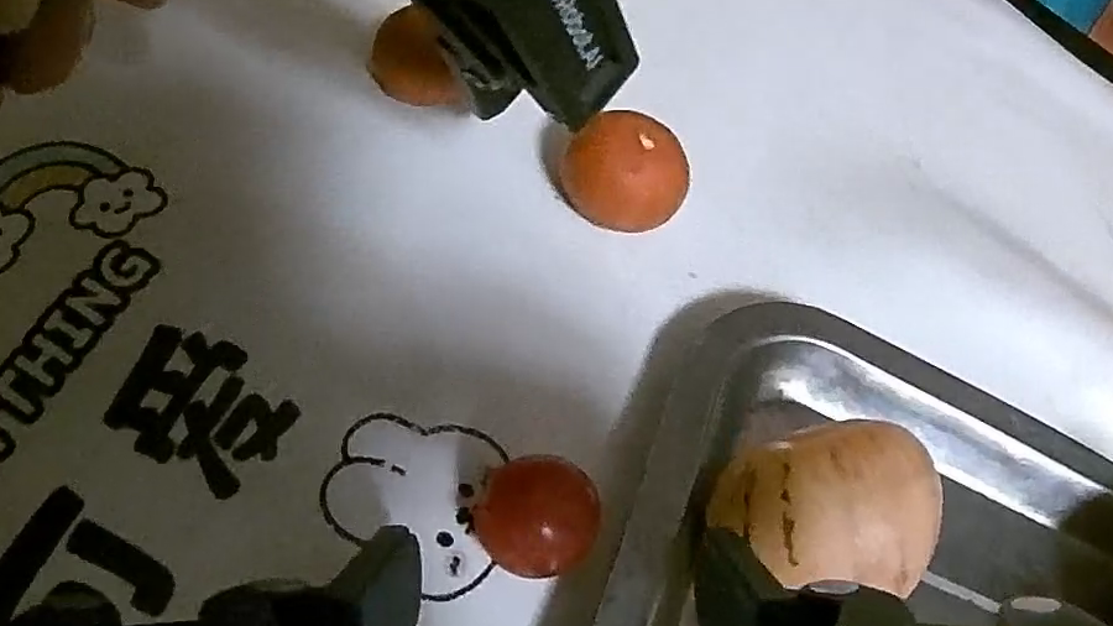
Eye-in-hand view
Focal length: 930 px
Q1. Is the red tomato-like fruit seen at column 543, row 515 narrow enough to be grasped by fingers that can open only to 0.5 inches?
[A] No
[B] Yes
A1. A

Q2. Given that the red tomato-like fruit seen at column 543, row 515 won't move, must the pale peach-coloured fruit seen at column 826, row 490 go left or right to reach it?
[A] right
[B] left
A2. B

Q3. Determine if the metal tray seen at column 981, row 416 sits right or left of the red tomato-like fruit seen at column 543, row 515 in the picture.
[A] left
[B] right
A3. B

Q4. Please state whether the metal tray seen at column 981, row 416 is down or up from the red tomato-like fruit seen at column 543, row 515 in the image frame.
[A] down
[B] up
A4. B

